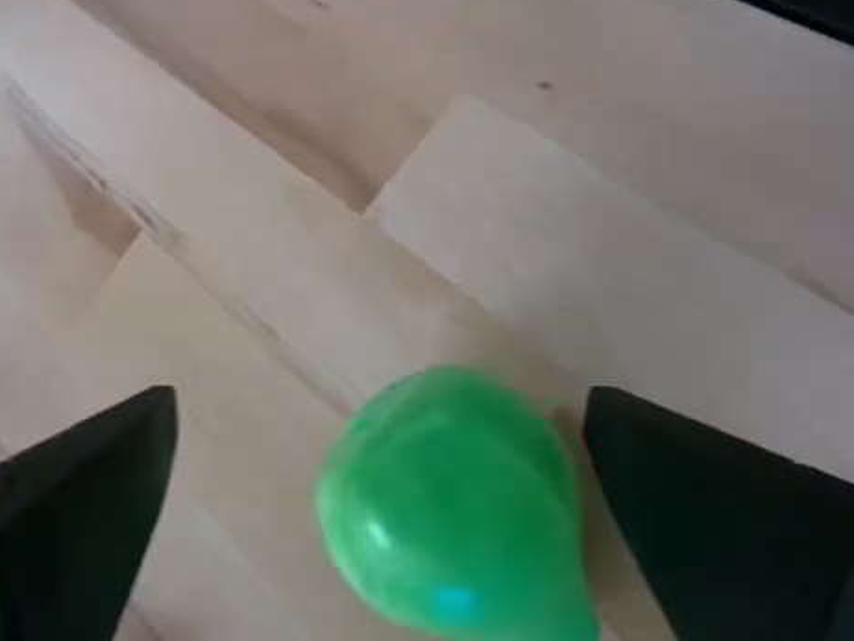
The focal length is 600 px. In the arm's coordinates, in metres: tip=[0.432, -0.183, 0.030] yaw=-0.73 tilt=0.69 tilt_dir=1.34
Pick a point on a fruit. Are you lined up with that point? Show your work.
Fruit: at (457, 499)
Where the gripper would land if lowered vertically: (396, 417)
Offset right in the picture ~ 0.012 m
Offset up in the picture ~ -0.013 m
Picture right, in the arm's axes = (cos(yaw), sin(yaw)) = (cos(-0.73), sin(-0.73)) = (0.745, -0.667)
Picture up, in the arm's axes = (-sin(yaw), cos(yaw)) = (0.667, 0.745)
Move = offset right * picture right + offset up * picture up = 0.012 * (0.745, -0.667) + (-0.013) * (0.667, 0.745) = (0.000, -0.018) m
Target = tip + move = (0.432, -0.183) + (0.000, -0.018) = (0.432, -0.201) m
Distance to move = sqrt(0.000**2 + (-0.018)**2) = 0.018 m
Lined up (within 0.02 m)? 0.018 < 0.02, so yes
